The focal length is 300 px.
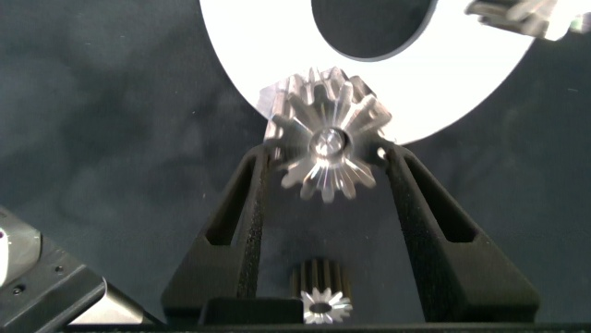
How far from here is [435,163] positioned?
0.540ft

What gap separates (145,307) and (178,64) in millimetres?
200

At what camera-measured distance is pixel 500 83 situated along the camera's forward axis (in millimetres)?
136

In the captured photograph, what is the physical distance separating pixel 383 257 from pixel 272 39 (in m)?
0.157

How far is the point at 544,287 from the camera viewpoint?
0.222 m

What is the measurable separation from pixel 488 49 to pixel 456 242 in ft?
0.314

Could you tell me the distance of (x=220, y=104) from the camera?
0.488 ft

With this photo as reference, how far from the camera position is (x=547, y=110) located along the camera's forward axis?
148mm

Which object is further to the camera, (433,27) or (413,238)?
(433,27)

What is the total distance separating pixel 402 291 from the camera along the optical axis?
22.5 cm

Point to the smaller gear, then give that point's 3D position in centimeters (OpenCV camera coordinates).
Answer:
[329, 147], at (1.2, -0.8, 12.0)

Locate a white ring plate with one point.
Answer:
[241, 64]

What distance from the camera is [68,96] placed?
14.8 centimetres

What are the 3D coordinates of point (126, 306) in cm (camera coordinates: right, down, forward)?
(-17.3, 14.0, 29.7)

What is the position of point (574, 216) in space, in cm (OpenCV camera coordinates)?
(17.1, 3.1, 18.5)

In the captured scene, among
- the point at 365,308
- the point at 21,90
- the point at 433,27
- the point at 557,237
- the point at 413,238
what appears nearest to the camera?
the point at 413,238

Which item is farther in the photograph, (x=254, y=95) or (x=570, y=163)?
(x=570, y=163)

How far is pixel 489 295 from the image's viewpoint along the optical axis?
0.211ft

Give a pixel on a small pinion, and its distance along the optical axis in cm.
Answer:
(318, 296), 18.9 cm

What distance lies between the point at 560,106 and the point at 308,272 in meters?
0.168
